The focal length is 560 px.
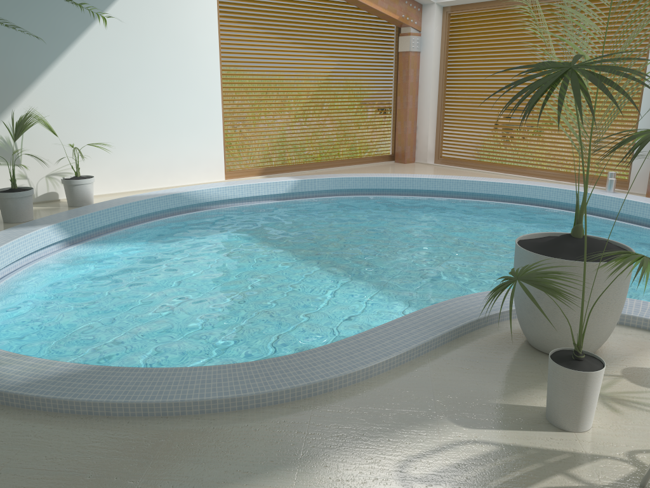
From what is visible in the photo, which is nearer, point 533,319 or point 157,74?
point 533,319

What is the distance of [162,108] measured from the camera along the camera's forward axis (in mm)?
8464

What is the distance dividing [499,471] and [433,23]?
32.7ft

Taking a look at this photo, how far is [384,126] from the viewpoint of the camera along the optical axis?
1649 cm

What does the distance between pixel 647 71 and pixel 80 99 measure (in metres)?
7.97

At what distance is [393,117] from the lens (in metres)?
11.8

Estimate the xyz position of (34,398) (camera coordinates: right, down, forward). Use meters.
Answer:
(-1.44, 0.77, 2.79)

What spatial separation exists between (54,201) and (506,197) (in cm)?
679

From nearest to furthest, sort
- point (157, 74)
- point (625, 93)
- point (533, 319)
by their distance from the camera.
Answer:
point (625, 93)
point (533, 319)
point (157, 74)

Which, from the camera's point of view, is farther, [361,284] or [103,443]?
[361,284]

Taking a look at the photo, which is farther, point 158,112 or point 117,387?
point 158,112

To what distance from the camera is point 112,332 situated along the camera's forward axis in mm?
4309

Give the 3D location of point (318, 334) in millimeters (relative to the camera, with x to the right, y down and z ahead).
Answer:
(-51, 687, 4277)

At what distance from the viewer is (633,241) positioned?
6.84 m

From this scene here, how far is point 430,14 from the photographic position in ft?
35.5

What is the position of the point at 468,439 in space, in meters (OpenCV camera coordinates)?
(0.66, 0.90, 2.59)

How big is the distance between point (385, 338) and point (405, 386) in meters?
0.44

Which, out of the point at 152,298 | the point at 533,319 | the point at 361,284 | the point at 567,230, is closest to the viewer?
the point at 533,319

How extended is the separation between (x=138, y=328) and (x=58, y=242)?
106 inches

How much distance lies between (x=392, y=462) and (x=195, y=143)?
7349 millimetres

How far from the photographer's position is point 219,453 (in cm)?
249

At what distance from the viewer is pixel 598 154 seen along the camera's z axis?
30.3 feet

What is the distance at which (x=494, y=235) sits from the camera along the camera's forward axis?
23.3 ft
